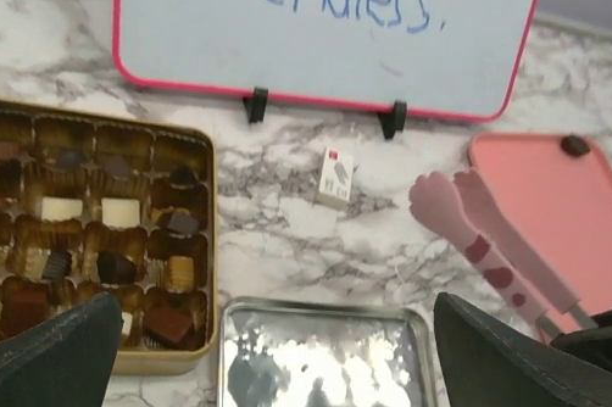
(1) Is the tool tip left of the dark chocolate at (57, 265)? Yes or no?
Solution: no
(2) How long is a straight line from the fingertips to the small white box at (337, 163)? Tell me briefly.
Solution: 0.369 m away.
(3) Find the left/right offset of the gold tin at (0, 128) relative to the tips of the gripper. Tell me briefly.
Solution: 0.210 m to the left or so.
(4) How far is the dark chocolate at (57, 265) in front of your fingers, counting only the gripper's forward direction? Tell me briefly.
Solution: 0.134 m in the pointing direction.
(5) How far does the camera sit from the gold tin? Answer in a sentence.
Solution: That's 0.381 m.
